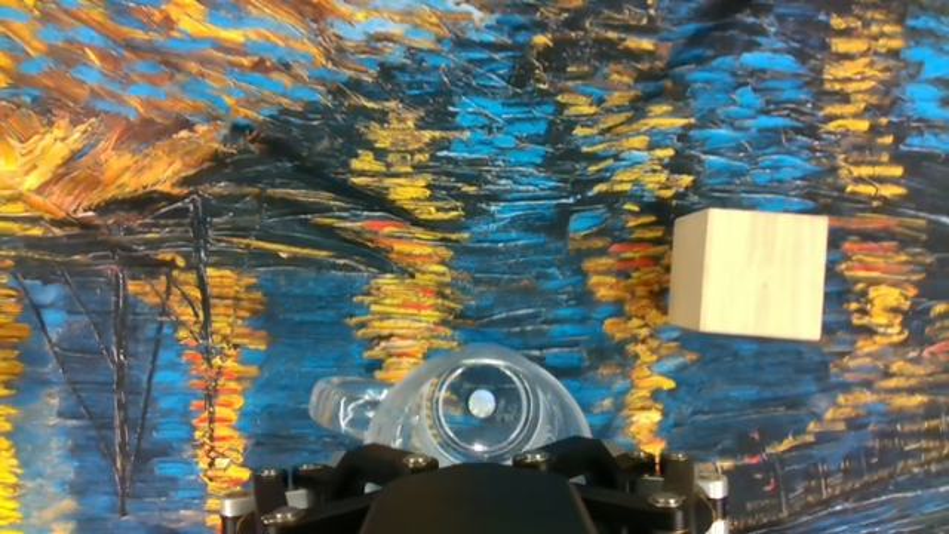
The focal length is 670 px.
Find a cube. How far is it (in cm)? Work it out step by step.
Pixel: (749, 254)
Opposite edges: (672, 268), (823, 278)
Size in pixels = √((823 - 672)² + (278 - 268)²) = 151 px
Actual size ≈ 7.5 cm
Depth = focal length · actual size / size in pixels = 670 · 7.5 / 151 = 33.3 cm
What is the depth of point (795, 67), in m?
0.389
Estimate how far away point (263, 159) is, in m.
0.391
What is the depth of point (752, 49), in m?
0.389
